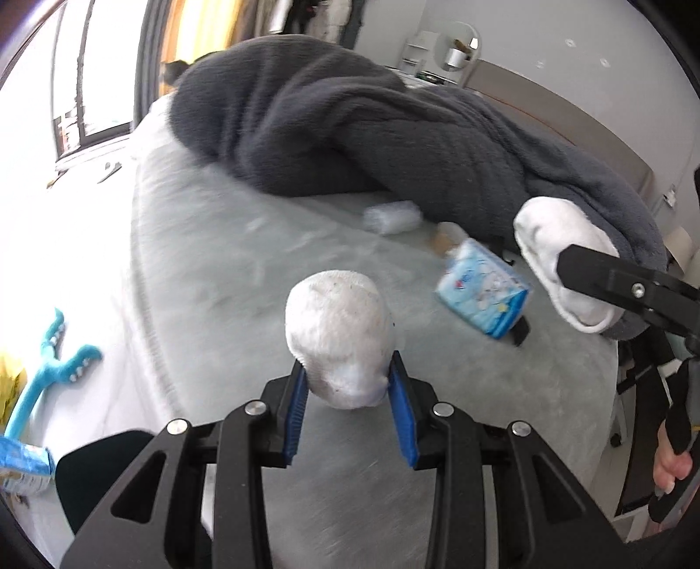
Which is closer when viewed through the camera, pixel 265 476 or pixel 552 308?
pixel 265 476

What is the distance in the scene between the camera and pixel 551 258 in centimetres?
9.3

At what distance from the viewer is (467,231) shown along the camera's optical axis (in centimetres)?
32.8

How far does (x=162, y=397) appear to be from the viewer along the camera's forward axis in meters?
0.123

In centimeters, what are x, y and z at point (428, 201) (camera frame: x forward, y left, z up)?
(29.5, -9.5, 10.3)

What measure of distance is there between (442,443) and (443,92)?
0.589 metres

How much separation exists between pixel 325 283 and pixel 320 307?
1.2 centimetres

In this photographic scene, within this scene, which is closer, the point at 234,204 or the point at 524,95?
the point at 234,204

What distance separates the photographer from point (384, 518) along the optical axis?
0.311 ft

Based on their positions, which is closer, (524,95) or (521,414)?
(521,414)

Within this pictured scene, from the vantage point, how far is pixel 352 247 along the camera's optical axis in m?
0.241

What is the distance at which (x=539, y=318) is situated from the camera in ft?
0.808

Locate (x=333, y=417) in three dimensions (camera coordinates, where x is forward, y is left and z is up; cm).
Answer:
(12.8, 0.7, -6.6)

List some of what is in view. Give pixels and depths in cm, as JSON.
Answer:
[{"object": "blue tissue pack", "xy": [481, 289], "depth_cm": 19.9}, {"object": "soiled sock", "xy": [339, 337], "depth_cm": 10.1}, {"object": "bed", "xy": [218, 271], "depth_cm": 18.0}, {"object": "dark blanket", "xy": [350, 123], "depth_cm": 22.2}]

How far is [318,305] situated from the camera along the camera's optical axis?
0.106 metres

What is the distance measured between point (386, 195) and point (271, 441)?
1.096ft

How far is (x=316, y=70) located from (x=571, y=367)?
428 millimetres

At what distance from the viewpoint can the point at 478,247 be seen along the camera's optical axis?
0.197m
